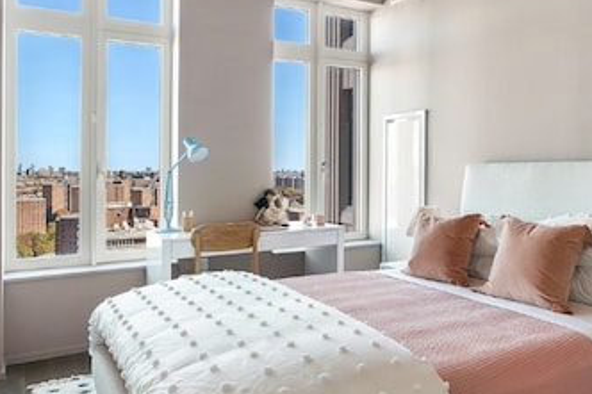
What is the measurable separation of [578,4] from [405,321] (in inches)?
85.4

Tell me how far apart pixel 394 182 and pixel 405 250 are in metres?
0.60

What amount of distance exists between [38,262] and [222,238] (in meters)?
1.25

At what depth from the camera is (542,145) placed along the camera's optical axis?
10.2ft

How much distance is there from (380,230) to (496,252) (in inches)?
85.6

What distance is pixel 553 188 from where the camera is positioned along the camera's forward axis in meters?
2.88

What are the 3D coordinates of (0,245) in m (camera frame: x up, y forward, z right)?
(-0.27, 3.31, -1.70)

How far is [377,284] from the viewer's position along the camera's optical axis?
2.74 meters

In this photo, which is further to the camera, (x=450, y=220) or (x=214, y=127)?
(x=214, y=127)

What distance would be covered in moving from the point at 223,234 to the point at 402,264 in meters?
1.25

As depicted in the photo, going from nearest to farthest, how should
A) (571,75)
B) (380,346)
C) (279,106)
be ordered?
(380,346) → (571,75) → (279,106)

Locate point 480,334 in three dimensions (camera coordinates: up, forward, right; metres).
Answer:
(-0.50, 1.90, 0.68)

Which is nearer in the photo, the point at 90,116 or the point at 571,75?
the point at 571,75

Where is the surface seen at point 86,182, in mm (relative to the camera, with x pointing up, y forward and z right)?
(114, 3954, -1477)

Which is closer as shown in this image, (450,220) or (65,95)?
(450,220)

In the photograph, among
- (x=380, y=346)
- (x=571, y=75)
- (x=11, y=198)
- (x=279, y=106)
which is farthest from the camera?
(x=279, y=106)

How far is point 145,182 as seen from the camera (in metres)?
4.12

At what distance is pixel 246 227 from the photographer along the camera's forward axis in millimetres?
3793

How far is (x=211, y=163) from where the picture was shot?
13.6 ft

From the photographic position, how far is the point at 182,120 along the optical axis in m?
4.01

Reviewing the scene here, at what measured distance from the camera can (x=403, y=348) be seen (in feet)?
5.31

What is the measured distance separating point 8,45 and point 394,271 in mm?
2970

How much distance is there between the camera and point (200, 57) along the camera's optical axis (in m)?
4.02
